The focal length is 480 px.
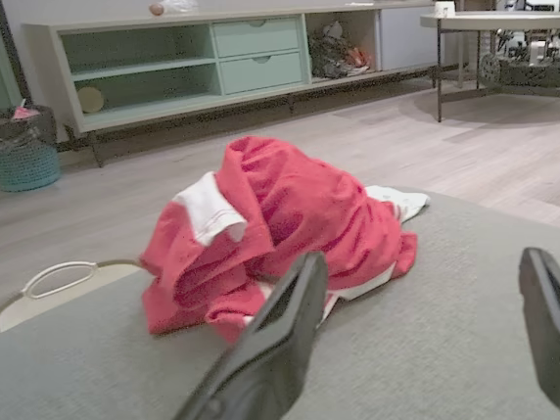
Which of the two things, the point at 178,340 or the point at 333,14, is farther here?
the point at 333,14

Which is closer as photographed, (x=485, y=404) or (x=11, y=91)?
(x=485, y=404)

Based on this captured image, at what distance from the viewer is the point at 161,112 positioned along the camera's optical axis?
6.930 ft

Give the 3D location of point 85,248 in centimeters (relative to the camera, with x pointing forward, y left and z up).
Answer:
(142.3, 48.5, -10.1)

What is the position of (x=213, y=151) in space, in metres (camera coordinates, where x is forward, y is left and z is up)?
(2.123, 0.254, 0.237)

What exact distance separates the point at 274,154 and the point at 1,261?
126.5 centimetres

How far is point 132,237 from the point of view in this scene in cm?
144.1

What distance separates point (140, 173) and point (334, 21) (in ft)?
4.87

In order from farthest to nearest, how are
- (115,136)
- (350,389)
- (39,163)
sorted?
(115,136), (39,163), (350,389)

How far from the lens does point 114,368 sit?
1.150ft

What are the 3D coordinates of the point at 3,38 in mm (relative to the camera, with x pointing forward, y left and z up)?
(2102, 991, 631)

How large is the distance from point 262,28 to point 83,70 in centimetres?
72.3

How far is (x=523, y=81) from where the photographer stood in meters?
2.62

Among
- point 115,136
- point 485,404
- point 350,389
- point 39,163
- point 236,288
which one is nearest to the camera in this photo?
point 485,404

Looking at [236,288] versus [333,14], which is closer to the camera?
[236,288]

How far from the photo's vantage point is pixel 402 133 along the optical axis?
2.10 m

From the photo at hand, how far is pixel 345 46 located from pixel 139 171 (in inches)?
53.89

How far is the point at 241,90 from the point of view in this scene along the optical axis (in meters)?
2.28

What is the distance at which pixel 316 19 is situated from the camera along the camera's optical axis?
8.807 ft

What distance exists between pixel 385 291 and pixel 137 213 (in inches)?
52.60

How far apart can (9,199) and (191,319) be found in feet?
5.53

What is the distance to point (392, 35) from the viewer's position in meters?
2.60

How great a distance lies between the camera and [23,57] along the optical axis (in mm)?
2163
